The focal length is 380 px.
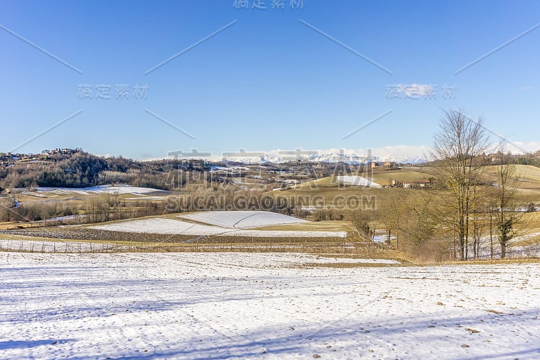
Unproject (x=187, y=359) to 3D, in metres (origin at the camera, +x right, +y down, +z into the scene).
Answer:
(-2.14, 4.64, 9.69)

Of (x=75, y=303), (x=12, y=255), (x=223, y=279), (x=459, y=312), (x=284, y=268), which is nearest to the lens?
(x=459, y=312)

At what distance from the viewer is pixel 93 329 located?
12.5 m

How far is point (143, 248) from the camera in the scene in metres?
47.4

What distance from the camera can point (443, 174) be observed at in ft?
108

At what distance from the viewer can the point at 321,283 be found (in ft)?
69.7

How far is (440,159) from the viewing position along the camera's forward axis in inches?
1321

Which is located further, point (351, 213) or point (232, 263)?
point (351, 213)

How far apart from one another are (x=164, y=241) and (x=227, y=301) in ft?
144

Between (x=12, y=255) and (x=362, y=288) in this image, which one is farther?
(x=12, y=255)

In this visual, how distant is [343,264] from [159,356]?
981 inches

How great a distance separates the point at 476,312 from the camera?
1268cm

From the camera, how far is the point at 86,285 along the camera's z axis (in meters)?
21.0

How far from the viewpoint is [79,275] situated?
24.4 meters

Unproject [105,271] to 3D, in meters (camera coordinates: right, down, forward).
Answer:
(-11.93, 6.61, 27.19)

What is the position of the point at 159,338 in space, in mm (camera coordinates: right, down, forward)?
(-3366, 4837, 11451)

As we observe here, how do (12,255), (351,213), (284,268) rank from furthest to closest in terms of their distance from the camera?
(351,213), (12,255), (284,268)

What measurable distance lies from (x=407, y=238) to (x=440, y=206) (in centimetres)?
778

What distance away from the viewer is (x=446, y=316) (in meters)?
12.6

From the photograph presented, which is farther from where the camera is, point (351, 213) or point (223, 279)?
point (351, 213)

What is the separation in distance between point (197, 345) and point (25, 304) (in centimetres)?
994

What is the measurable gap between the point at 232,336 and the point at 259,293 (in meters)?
7.05

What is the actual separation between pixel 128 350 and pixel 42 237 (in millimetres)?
54225
